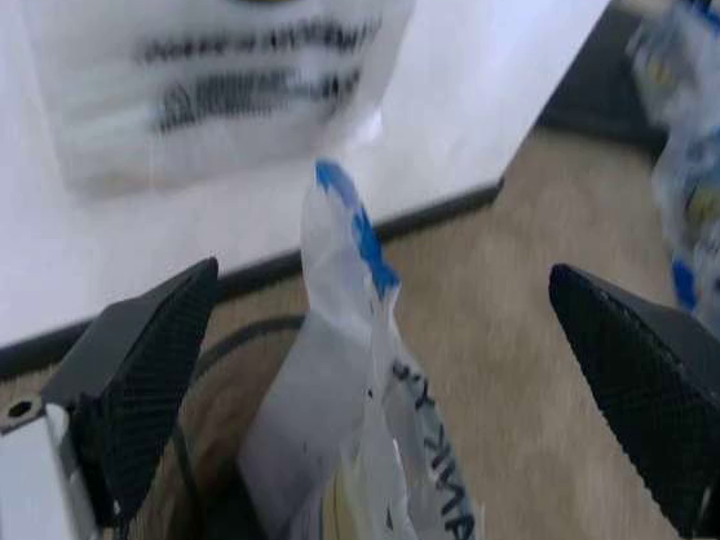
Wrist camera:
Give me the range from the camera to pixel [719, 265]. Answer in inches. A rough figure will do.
roughly 35 inches
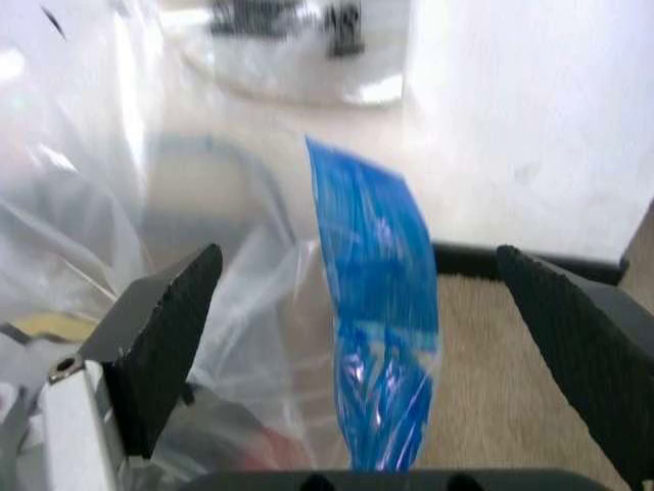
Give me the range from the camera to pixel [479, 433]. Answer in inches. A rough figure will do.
roughly 16 inches
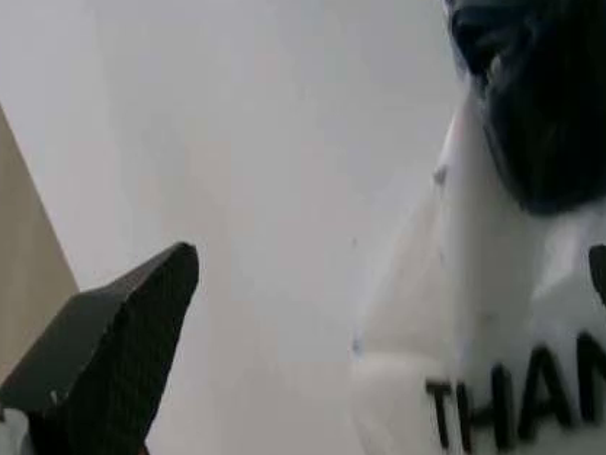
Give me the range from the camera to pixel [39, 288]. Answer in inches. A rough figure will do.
roughly 75 inches
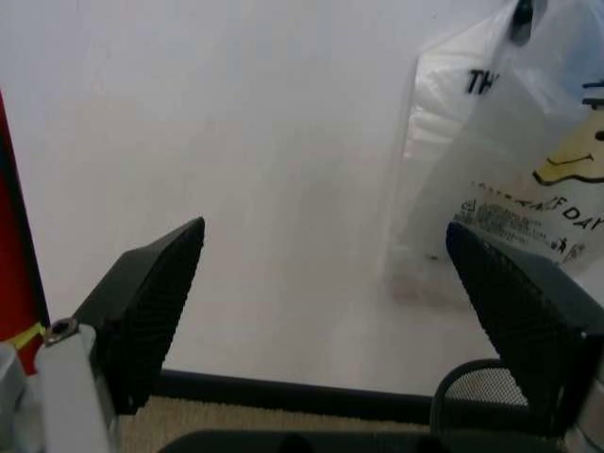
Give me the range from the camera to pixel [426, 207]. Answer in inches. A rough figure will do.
roughly 19 inches
